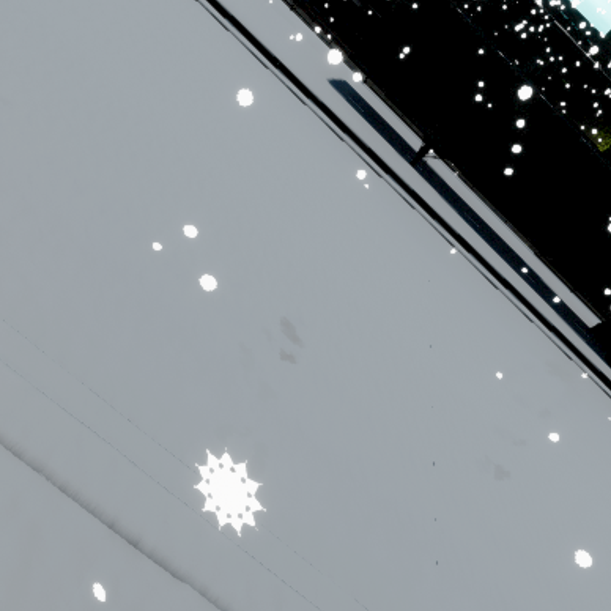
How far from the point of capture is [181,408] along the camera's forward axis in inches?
150

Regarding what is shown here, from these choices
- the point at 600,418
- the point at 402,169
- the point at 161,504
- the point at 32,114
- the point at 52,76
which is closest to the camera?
the point at 161,504

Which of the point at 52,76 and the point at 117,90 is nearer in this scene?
the point at 52,76

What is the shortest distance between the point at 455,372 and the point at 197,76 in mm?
6528

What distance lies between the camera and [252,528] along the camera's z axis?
11.4 feet

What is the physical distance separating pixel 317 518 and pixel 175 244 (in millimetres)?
2864

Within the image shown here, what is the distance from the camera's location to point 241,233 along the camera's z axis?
6.09m

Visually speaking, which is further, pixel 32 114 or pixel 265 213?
pixel 265 213

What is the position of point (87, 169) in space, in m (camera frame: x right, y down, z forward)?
(-2.14, -1.34, 4.82)

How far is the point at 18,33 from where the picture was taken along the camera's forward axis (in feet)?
18.0

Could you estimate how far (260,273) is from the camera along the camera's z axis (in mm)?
5817

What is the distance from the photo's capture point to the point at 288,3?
64.9 ft

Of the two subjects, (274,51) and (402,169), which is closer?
(274,51)

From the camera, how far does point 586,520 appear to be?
7711 mm

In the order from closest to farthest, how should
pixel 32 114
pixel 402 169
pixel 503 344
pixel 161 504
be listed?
pixel 161 504 → pixel 32 114 → pixel 503 344 → pixel 402 169

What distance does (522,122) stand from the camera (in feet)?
38.9

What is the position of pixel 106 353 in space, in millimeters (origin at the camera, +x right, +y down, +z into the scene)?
(-1456, 343, 3651)

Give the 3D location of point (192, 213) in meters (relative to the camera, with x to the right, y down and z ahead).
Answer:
(-1.28, -1.05, 5.62)

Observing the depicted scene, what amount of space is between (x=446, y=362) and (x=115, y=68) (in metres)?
6.38

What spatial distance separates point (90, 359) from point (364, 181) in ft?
29.4

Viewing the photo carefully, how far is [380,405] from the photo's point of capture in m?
5.78

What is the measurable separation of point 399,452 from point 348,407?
2.42 feet

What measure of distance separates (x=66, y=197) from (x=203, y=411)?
2258mm
